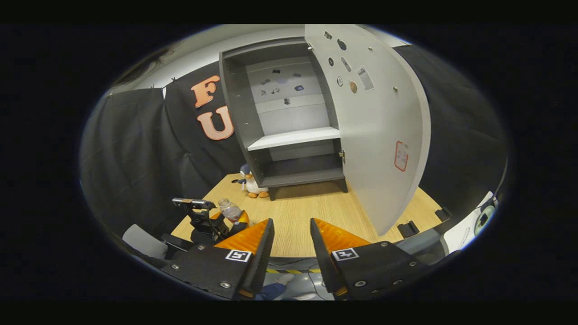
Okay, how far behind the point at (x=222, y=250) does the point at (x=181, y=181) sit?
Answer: 98.5 centimetres.
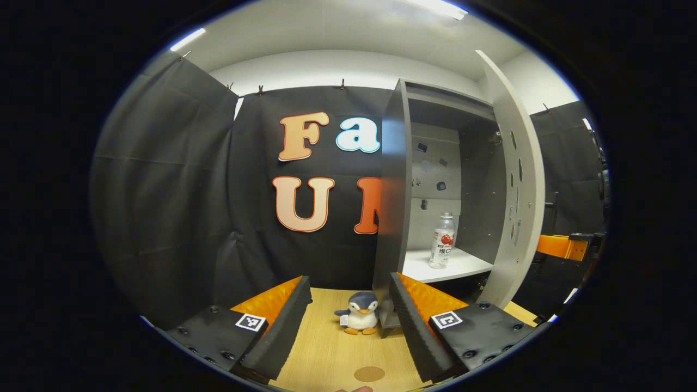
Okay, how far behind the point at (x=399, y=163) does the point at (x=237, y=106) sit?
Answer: 39.9 centimetres.
